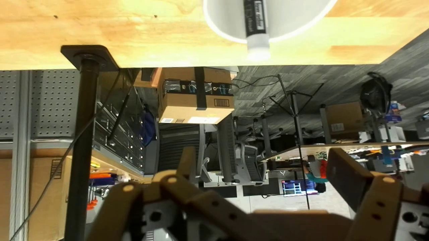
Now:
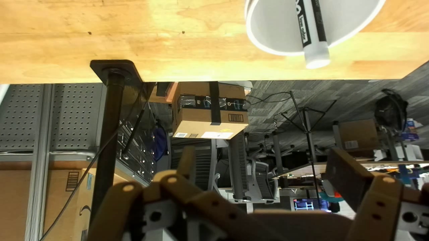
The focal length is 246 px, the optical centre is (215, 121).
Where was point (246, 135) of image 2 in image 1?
[235, 119]
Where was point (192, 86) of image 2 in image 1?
[177, 71]
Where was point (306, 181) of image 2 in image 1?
[294, 164]
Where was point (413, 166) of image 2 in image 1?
[395, 147]
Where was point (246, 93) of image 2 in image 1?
[232, 77]
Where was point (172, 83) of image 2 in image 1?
[156, 68]
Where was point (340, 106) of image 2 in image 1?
[327, 90]
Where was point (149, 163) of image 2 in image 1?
[138, 148]
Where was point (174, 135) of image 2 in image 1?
[160, 121]
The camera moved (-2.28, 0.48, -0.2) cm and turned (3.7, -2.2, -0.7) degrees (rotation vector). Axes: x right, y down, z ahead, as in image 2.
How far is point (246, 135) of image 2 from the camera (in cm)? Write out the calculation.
Match in image 1: (235, 119)
Lens distortion: small
Without the rotation = (235, 119) rotated by (-3.7, 2.2, 0.7) degrees = (245, 135)
Shift in x = 245 - 246 = -1 px, too small to triangulate
Depth by eye ≈ 392.5 cm
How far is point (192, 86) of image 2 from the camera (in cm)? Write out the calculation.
Match in image 1: (177, 71)
Lens distortion: small
Without the rotation = (177, 71) rotated by (-3.7, 2.2, 0.7) degrees = (187, 87)
Shift in x = 187 - 192 = -5 px, too small to triangulate
Depth by eye ≈ 117.3 cm
